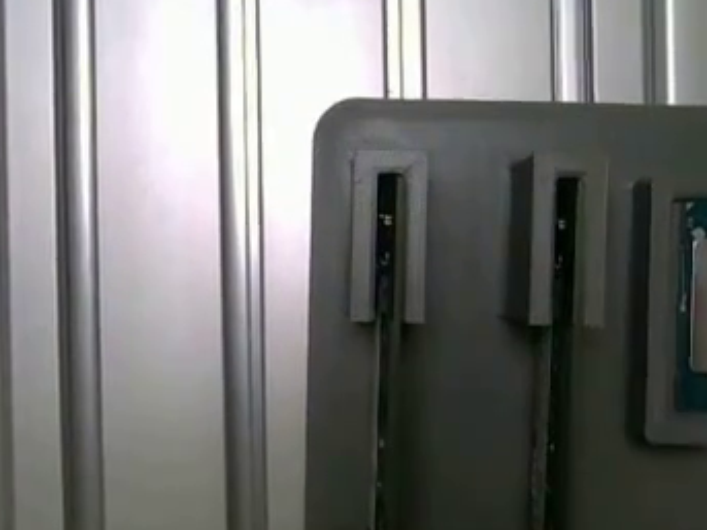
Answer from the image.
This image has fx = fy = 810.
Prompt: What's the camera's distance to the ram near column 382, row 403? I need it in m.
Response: Roughly 0.181 m.

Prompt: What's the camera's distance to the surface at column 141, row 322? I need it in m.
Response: Roughly 0.194 m.

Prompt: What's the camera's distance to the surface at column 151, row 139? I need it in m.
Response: Roughly 0.194 m.

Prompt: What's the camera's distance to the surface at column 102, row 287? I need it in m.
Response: Roughly 0.194 m.

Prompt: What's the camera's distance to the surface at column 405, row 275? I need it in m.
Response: Roughly 0.163 m.

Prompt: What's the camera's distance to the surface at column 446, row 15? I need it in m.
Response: Roughly 0.194 m.

